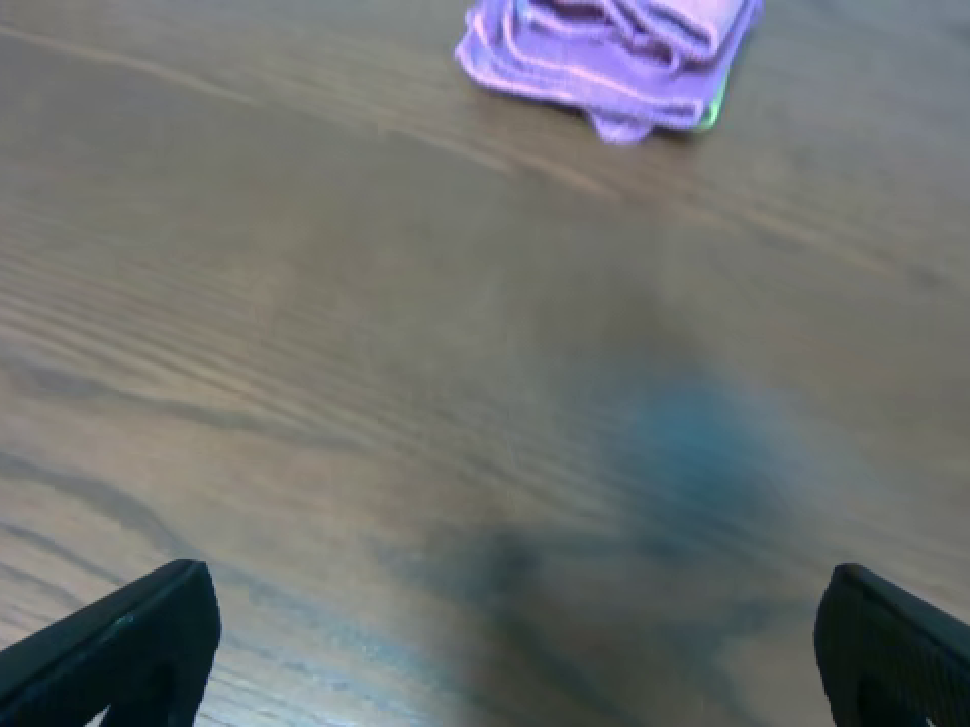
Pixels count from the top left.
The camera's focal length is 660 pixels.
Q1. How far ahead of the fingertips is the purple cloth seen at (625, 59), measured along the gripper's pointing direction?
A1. 12.6 in.

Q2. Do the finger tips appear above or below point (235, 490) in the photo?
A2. The finger tips appear below point (235, 490) in the photo.

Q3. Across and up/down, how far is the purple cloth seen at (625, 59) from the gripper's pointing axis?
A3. The in-plane displacement from the gripper axis to the purple cloth seen at (625, 59) amounts to 2.4 in to the right and 2.6 in up.

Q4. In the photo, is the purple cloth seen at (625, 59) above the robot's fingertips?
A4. Yes.

